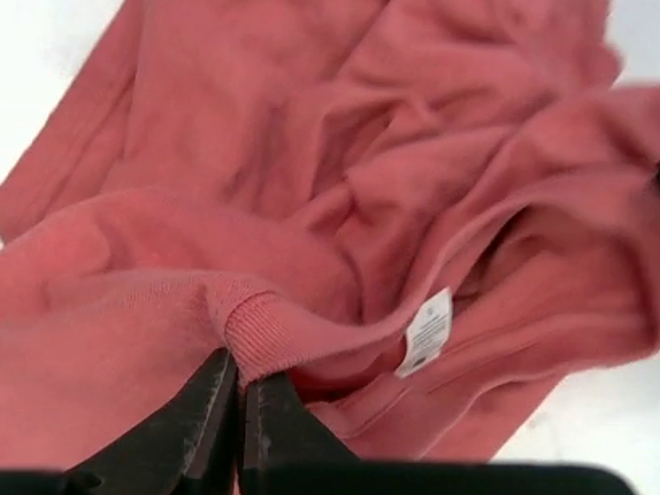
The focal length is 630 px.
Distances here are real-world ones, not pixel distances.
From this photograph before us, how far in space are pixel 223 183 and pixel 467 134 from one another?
10.0 centimetres

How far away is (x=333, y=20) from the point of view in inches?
11.17

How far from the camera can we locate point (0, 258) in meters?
0.211

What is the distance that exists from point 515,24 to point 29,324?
0.774ft

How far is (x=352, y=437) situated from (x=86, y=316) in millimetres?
96

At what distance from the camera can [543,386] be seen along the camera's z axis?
0.863 ft

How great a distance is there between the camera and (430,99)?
0.275m

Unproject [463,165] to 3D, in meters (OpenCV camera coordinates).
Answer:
(0.052, -0.032, 0.259)

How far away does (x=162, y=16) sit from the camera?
262 millimetres

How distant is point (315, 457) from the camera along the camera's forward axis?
8.3 cm

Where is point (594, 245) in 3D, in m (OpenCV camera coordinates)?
(0.098, 0.000, 0.246)

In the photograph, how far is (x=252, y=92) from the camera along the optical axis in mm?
263

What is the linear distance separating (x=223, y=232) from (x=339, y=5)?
122mm

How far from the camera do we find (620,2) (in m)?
0.364

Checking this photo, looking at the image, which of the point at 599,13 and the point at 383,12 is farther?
the point at 599,13

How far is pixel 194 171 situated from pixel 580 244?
0.497 feet

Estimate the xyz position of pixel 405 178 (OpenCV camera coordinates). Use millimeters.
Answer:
(29, -26, 250)

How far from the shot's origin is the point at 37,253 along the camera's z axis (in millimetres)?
213

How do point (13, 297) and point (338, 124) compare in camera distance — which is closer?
point (13, 297)

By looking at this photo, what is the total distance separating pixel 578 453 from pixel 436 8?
23.8 centimetres

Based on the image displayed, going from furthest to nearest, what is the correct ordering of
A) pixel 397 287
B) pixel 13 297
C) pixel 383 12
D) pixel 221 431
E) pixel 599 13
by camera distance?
pixel 599 13, pixel 383 12, pixel 397 287, pixel 13 297, pixel 221 431

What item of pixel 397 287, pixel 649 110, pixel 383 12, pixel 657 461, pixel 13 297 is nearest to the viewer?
pixel 13 297

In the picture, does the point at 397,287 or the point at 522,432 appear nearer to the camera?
the point at 397,287
